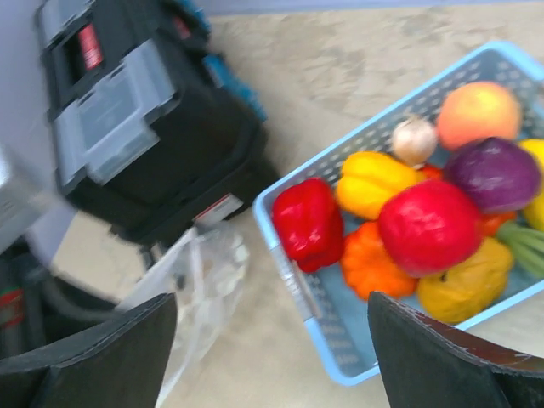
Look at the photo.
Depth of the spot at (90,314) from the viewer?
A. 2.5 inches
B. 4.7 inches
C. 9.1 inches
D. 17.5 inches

C

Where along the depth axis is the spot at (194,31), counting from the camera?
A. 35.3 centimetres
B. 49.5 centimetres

B

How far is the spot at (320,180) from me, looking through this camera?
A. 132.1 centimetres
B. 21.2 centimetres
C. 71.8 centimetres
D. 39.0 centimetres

D

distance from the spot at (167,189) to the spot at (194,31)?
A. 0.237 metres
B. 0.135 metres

A

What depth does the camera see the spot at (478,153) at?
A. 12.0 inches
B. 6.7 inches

A

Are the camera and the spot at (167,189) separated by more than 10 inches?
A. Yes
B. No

A

